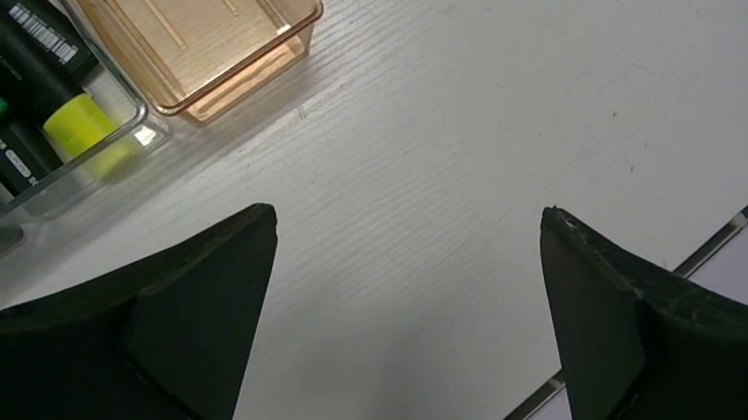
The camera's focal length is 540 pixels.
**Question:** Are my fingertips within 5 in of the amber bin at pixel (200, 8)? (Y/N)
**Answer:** N

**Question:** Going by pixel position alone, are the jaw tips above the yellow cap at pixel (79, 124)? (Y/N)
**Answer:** N

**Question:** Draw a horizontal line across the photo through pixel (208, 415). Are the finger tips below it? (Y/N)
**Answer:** N

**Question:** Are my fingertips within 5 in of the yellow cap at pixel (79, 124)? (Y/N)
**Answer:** N

